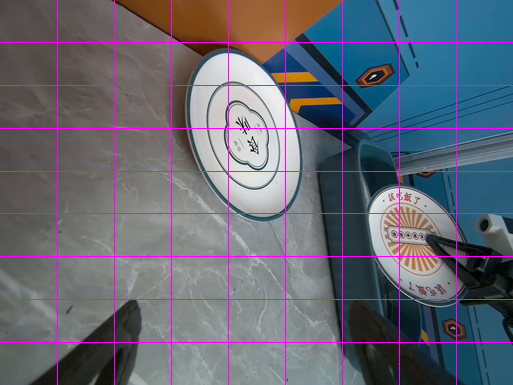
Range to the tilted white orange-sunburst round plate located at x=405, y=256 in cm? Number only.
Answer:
35.9
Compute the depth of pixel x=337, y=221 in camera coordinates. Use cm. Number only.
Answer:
33.9
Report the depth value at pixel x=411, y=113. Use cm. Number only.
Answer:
41.2
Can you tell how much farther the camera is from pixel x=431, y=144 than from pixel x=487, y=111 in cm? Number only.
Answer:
15.7
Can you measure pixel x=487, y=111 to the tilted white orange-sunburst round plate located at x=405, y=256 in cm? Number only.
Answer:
31.1
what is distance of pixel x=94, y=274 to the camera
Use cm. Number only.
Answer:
13.4
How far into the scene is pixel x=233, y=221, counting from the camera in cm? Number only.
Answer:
22.5
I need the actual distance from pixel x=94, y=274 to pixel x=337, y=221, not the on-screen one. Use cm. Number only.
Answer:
30.7
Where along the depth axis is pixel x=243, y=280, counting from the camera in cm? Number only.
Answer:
22.4
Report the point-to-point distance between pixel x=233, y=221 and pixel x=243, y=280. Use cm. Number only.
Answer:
5.7
